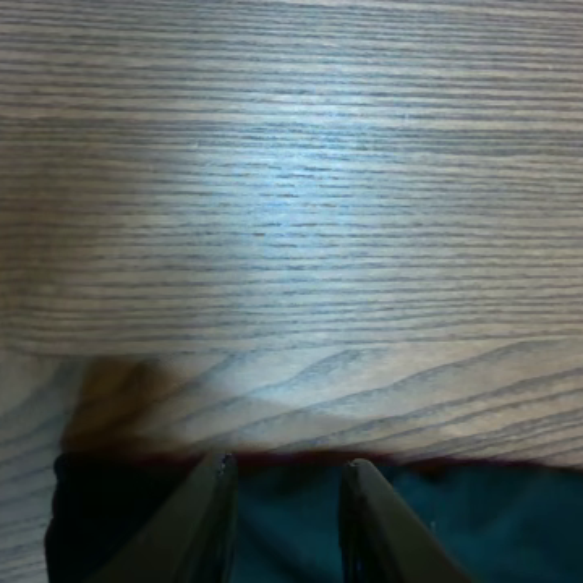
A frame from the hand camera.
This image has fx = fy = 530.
Centering the tool tip on the dark fabric at (536, 525) calls for a sideways translation of 0.12 metres to the right.
